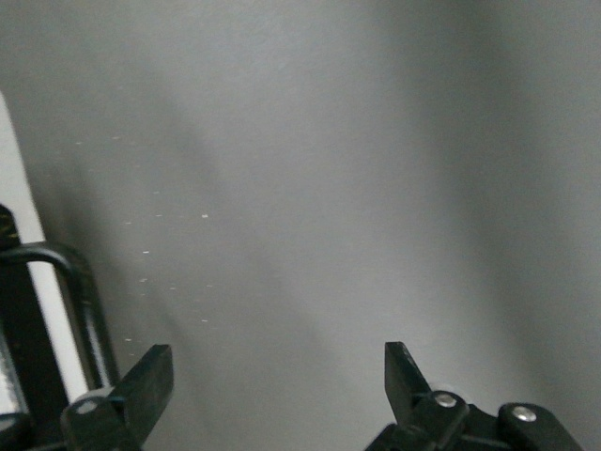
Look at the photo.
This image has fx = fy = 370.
1. Find the distance between the surface at (117, 22) and the camera. Report lengths in millimeters. Number only.
284
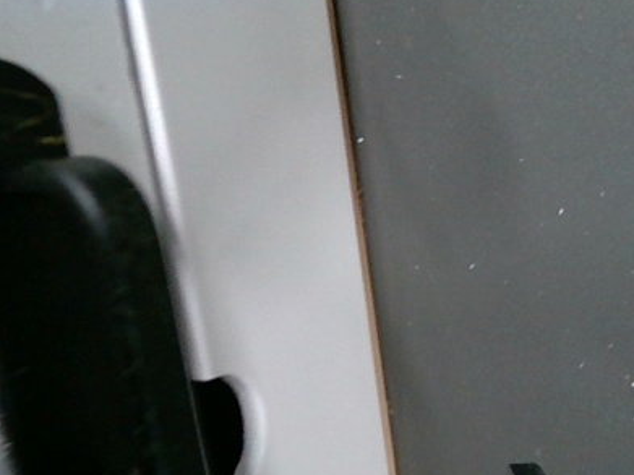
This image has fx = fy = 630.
2. Find the distance between the handle seen at (21, 278) and the camera. Report lengths in millimeters. Number only.
126
